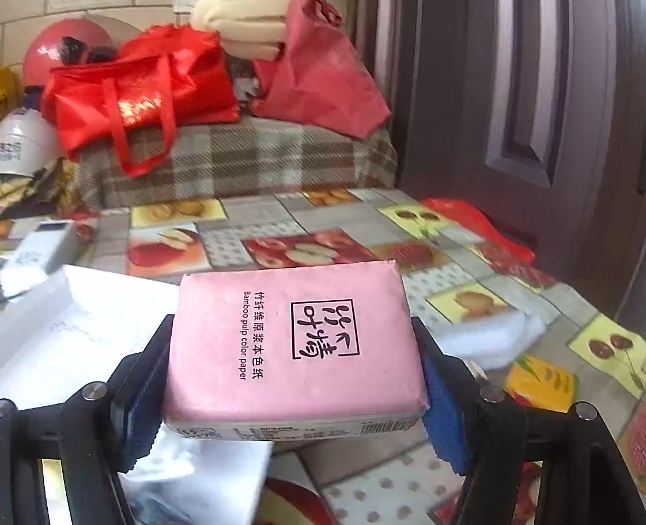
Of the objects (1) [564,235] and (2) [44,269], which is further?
(1) [564,235]

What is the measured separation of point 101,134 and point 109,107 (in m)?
0.05

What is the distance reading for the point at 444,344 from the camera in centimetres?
28.8

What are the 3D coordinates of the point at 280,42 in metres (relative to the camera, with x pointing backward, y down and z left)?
(-0.715, -0.516, 0.092)

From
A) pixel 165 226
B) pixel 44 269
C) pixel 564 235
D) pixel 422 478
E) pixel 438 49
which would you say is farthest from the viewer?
pixel 438 49

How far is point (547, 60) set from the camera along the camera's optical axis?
1.896 feet

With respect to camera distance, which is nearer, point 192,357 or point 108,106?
point 192,357

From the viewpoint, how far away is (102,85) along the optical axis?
1.679 ft

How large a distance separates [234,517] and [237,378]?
0.14m

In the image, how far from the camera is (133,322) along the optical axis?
29.4cm

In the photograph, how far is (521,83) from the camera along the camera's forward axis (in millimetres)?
662

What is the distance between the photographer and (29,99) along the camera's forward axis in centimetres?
51.9

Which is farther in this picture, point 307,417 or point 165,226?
point 165,226

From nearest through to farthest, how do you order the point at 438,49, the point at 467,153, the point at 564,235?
1. the point at 564,235
2. the point at 438,49
3. the point at 467,153

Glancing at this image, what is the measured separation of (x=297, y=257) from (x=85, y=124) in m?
0.47

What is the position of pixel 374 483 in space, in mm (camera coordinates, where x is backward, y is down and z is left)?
(-195, 142, -36)

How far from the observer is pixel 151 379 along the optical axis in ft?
0.25

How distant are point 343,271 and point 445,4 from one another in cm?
92.8

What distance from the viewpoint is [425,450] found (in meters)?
0.22

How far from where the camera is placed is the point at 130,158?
58.0 centimetres

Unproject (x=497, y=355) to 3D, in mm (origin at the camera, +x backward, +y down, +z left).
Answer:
(-264, 79, -146)

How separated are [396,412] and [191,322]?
6.0 centimetres

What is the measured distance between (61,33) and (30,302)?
655 mm
